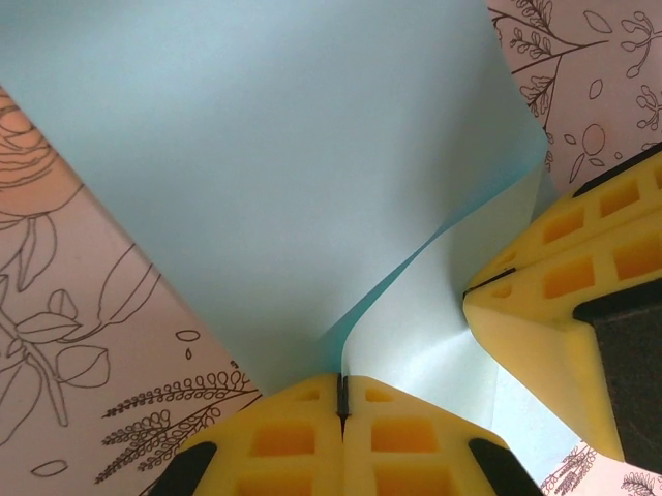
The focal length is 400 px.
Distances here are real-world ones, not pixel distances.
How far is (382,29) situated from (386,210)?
40 millimetres

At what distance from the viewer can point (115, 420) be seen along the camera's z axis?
0.079 meters

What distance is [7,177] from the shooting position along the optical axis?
67 millimetres

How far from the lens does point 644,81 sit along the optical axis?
119 millimetres

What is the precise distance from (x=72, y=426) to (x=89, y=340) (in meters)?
0.017

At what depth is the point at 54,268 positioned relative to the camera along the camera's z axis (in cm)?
7.2

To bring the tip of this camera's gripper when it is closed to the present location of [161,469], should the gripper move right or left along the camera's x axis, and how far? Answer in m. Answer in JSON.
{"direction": "left", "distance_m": 0.038}

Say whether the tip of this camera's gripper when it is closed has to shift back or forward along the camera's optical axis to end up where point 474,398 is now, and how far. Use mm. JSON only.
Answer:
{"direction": "forward", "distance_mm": 17}

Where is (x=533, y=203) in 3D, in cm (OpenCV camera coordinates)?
(5.4, -1.2, 10.9)

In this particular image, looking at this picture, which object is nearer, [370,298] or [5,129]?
[5,129]

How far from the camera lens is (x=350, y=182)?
90 millimetres

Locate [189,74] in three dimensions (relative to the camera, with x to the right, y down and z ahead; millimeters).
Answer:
(-27, -33, 75)

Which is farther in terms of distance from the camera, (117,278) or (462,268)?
(462,268)

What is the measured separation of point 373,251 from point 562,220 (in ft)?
0.150

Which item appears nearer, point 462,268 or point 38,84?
point 38,84

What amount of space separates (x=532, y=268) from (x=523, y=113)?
44 mm

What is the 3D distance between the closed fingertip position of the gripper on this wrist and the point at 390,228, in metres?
0.041

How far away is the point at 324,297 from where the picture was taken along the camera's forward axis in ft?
0.298

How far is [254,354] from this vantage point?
87mm

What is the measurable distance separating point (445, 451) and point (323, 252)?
4.6 centimetres

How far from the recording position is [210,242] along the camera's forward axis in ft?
0.265

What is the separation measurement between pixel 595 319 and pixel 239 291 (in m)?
0.064

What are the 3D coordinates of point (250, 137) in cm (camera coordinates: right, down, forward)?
(-1.7, -2.2, 8.1)

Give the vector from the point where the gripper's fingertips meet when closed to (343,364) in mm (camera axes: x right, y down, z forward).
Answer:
(0, -7, 1)

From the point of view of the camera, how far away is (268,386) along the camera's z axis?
0.089 metres
